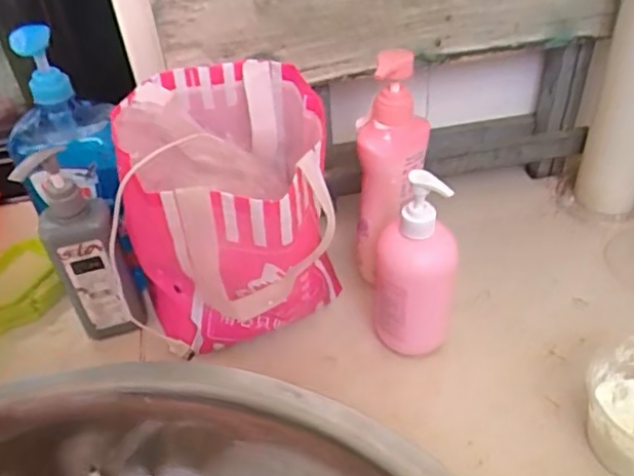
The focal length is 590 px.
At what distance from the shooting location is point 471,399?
1.802ft

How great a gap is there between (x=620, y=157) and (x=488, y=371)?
0.335 m

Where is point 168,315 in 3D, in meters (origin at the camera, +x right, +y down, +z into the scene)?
(-0.151, 0.079, 0.604)

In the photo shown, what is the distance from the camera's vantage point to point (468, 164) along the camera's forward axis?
0.722m

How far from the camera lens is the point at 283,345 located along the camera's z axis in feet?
2.013

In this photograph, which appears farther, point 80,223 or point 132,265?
point 132,265

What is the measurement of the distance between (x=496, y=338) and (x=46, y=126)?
48.8 centimetres

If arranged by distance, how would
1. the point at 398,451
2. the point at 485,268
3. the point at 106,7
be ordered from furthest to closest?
the point at 485,268 → the point at 106,7 → the point at 398,451

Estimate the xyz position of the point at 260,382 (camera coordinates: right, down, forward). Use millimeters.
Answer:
(-39, 98, 401)

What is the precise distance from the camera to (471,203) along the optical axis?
2.448 ft

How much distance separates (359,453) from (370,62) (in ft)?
1.251

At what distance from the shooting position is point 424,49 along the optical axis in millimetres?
609

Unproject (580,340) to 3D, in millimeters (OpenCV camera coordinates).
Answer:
(258, 100, 580)

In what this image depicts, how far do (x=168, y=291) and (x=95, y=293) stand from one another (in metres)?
0.076

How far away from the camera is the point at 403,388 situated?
573 mm

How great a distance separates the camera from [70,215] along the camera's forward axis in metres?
0.546

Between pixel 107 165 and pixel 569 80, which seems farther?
pixel 569 80

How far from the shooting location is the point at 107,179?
58.6 centimetres

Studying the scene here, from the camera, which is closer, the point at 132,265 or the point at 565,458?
the point at 565,458

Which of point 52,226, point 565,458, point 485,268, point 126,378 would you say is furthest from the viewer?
point 485,268

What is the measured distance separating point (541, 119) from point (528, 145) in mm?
62

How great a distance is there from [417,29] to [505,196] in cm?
27.3

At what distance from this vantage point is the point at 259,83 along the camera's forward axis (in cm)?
54.5
